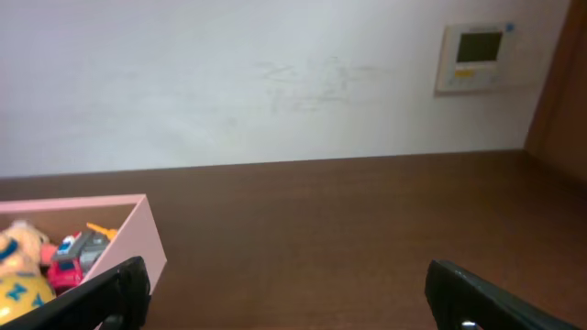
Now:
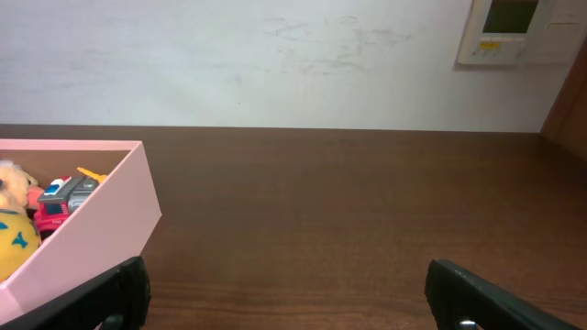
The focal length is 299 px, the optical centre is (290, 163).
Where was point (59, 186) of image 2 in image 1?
[70, 243]
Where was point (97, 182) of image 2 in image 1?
[106, 238]
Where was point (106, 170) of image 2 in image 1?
[114, 225]
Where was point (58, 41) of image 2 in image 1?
[62, 98]
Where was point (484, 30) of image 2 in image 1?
[458, 60]
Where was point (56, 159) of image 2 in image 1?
[66, 216]
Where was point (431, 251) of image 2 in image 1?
[424, 278]
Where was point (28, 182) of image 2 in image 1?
[41, 240]
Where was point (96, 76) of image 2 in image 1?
[98, 127]
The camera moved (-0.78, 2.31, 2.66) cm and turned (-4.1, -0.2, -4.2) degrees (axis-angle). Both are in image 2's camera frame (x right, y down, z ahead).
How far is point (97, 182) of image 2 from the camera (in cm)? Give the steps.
Same point in image 1: (106, 238)
Lens distortion: small
With the camera's turn undone = (106, 238) rotated by (4.1, 0.2, 4.2) degrees = (106, 202)
Parallax in y = 202 - 182 = 20 px
Pixels from centre = 202 - 163 = 39 px
Depth = (focal length * move down - pixels from centre * move ahead) / parallax = (299 * 2.31 - 39 * 2.66) / 20 = (690.69 - 103.74) / 20 = 586.95 / 20 = 29.3 cm
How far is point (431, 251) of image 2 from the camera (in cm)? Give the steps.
Same point in image 1: (424, 278)
Lens distortion: small
With the camera's turn undone = (424, 278) rotated by (4.1, 0.2, 4.2) degrees = (414, 263)
Parallax in x = 414 - 431 = -17 px
Pixels from centre = 414 - 290 = 124 px
Depth = (focal length * move right - pixels from centre * move ahead) / parallax = (299 * (-0.78) - 124 * 2.66) / (-17) = (-233.22 - 329.84) / (-17) = -563.06 / (-17) = 33.1 cm
